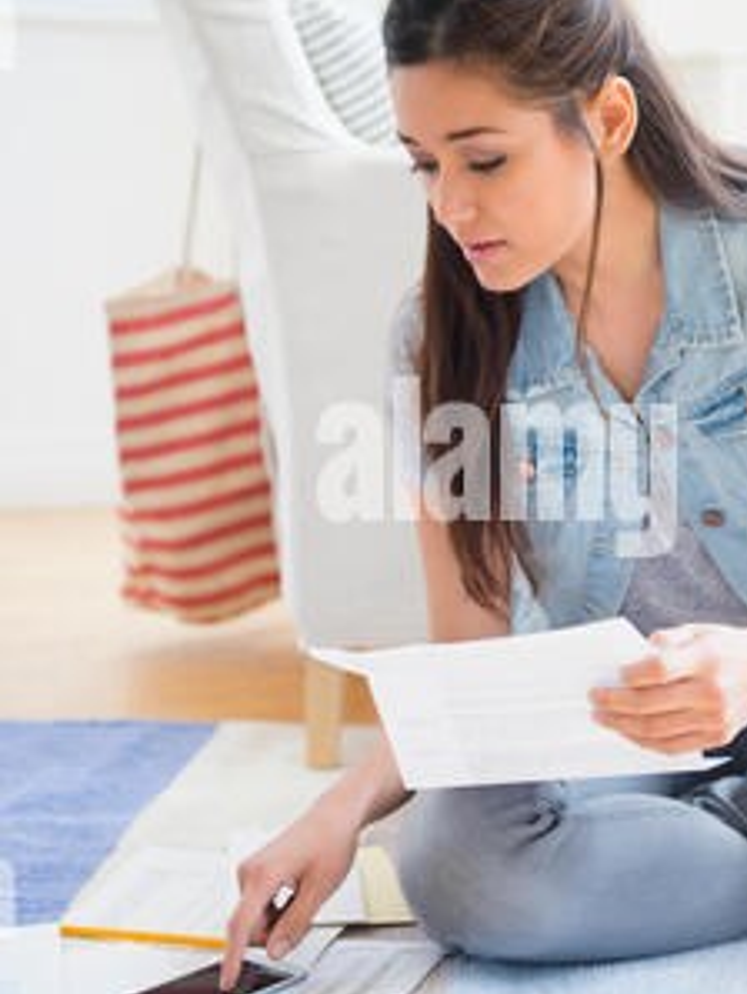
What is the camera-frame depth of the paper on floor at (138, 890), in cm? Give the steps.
Edges: (75, 902), (232, 909)
Real size across the view ≈ 12.5 cm
Apparent size = sqrt((232 - 75)^2 + (909 - 902)^2) = 157 px
Focal length ≈ 1760 px
Depth = focal length * real size / apparent size = 1760 * 12.5 / 157 = 140.1 cm
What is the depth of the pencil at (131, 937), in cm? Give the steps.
Edges: (59, 931), (224, 945)
Real size across the view ≈ 12.4 cm
Apparent size = sqrt((224 - 59)^2 + (945 - 931)^2) = 166 px
Depth = focal length * real size / apparent size = 1760 * 12.4 / 166 = 131.5 cm
